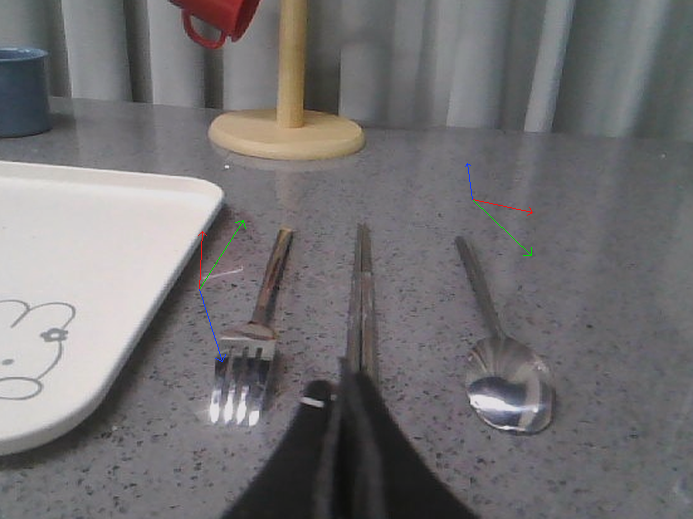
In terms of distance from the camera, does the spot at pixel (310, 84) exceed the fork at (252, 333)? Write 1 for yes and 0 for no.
1
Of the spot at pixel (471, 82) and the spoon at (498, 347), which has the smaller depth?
the spoon at (498, 347)
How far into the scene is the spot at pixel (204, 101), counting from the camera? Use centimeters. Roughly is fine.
approx. 71 centimeters
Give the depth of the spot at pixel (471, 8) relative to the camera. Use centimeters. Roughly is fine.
approx. 64 centimeters
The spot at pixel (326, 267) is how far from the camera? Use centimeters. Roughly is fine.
approx. 36 centimeters
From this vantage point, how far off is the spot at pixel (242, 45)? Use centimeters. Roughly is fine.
approx. 66 centimeters
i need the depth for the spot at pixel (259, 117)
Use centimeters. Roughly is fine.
approx. 62 centimeters
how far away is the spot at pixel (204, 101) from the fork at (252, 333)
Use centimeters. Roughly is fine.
approx. 50 centimeters
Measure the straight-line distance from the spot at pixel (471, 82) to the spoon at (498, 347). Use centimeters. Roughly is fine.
approx. 45 centimeters
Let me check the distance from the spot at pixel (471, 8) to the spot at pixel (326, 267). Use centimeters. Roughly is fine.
approx. 41 centimeters
